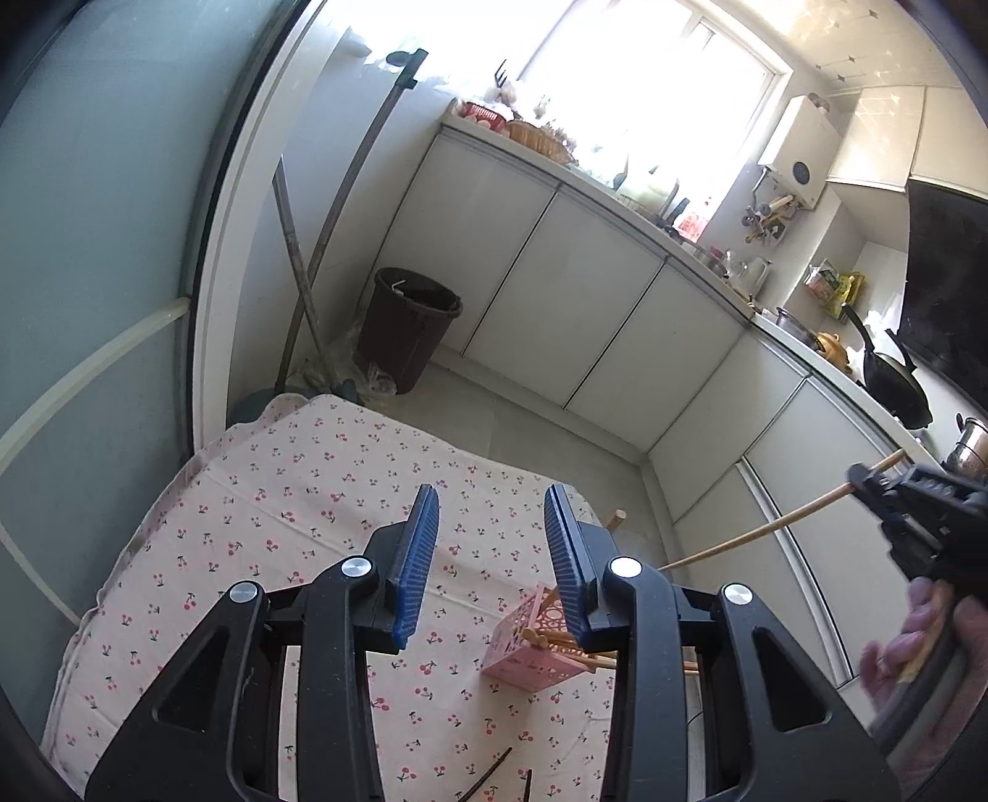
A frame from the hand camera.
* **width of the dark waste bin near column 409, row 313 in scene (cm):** 21.4
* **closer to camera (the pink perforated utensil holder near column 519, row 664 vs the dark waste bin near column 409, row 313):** pink perforated utensil holder
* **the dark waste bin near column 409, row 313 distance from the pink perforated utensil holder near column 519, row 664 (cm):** 80.8
